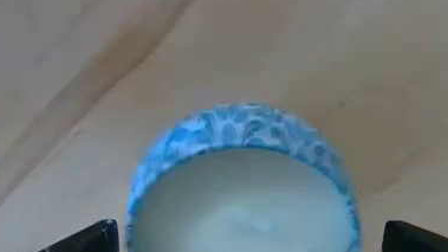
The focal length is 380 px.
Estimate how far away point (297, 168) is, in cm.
9.0
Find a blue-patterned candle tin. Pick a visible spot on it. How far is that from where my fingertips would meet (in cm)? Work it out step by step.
Where the fingertips would meet: at (250, 240), depth ≈ 11.0 cm
Blue-patterned candle tin: at (242, 124), depth ≈ 9.0 cm
Ahead = object depth − fingertip depth = 9.0 − 11.0 = -2.0 cm
Right of the fingertips ≈ -0.4 cm
Down from the fingertips ≈ -3.0 cm
Straight-line distance = √(ahead² + right² + down²) = √((-2.0)² + (-0.4)² + (-3.0)²) = 3.6 cm
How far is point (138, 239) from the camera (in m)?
0.099
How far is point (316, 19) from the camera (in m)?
0.105
